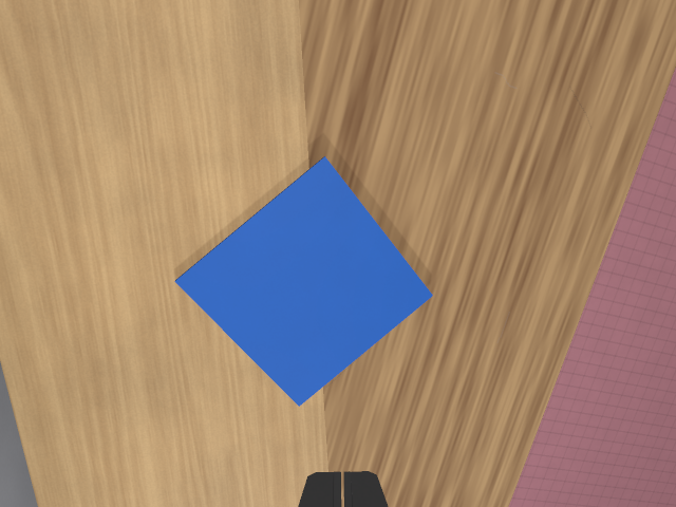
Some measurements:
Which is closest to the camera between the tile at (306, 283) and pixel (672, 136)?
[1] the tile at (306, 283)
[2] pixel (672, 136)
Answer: 1
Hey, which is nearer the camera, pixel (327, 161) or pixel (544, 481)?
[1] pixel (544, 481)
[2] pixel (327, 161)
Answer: 2
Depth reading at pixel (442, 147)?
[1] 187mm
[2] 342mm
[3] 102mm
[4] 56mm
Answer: 1
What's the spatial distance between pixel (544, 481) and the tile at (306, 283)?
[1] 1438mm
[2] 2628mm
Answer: 1
